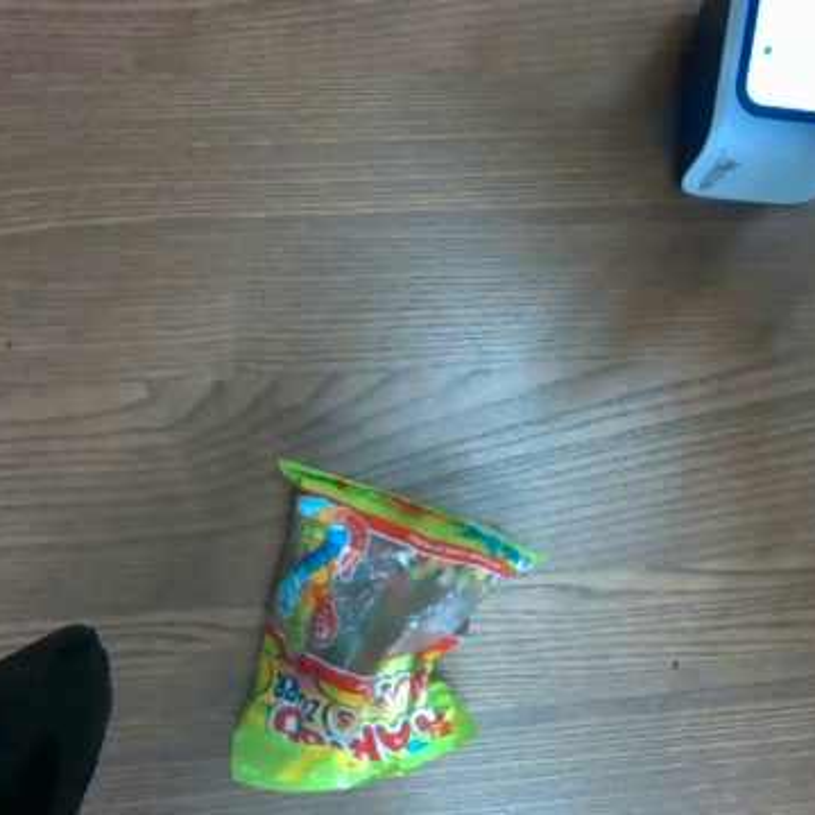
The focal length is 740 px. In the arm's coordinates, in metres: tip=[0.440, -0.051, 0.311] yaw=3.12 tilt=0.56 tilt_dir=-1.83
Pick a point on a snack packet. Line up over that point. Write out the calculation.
Snack packet: at (395, 567)
Where the gripper would land: (401, 520)
Gap right in the image ≈ -0.004 m
Gap up in the image ≈ -0.022 m
Image right, in the arm's axes = (cos(yaw), sin(yaw)) = (cos(3.12), sin(3.12)) = (-1.000, 0.022)
Image up, in the arm's axes = (-sin(yaw), cos(yaw)) = (-0.022, -1.000)
Move = gap right * image right + gap up * image up = -0.004 * (-1.000, 0.022) + (-0.022) * (-0.022, -1.000) = (0.004, 0.022) m
Target = tip + move = (0.440, -0.051) + (0.004, 0.022) = (0.444, -0.029) m
Length of the move = sqrt(0.004^2 + 0.022^2) = 0.022 m
Already lined up (within 0.02 m)? 0.022 >= 0.02, so no
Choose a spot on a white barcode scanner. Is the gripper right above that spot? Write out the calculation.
White barcode scanner: at (786, 59)
Where the gripper would land: (401, 520)
Gap right in the image ≈ 0.190 m
Gap up in the image ≈ 0.238 m
Image right, in the arm's axes = (cos(yaw), sin(yaw)) = (cos(3.12), sin(3.12)) = (-1.000, 0.022)
Image up, in the arm's axes = (-sin(yaw), cos(yaw)) = (-0.022, -1.000)
Move = gap right * image right + gap up * image up = 0.190 * (-1.000, 0.022) + 0.238 * (-0.022, -1.000) = (-0.195, -0.234) m
Target = tip + move = (0.440, -0.051) + (-0.195, -0.234) = (0.245, -0.285) m
Length of the move = sqrt((-0.195)^2 + (-0.234)^2) = 0.305 m
Lined up (within 0.02 m)? 0.305 >= 0.02, so no
